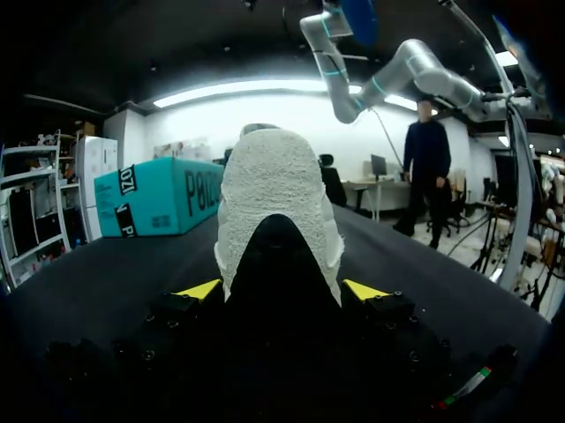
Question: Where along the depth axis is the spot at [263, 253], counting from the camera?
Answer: 9.0 cm

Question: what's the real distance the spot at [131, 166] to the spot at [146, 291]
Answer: 29.9 cm

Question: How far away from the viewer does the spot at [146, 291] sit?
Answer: 14.1 cm

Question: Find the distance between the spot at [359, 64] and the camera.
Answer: 249.3 cm

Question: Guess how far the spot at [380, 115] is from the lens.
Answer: 310.5 cm

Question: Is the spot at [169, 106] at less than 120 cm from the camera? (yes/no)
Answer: no

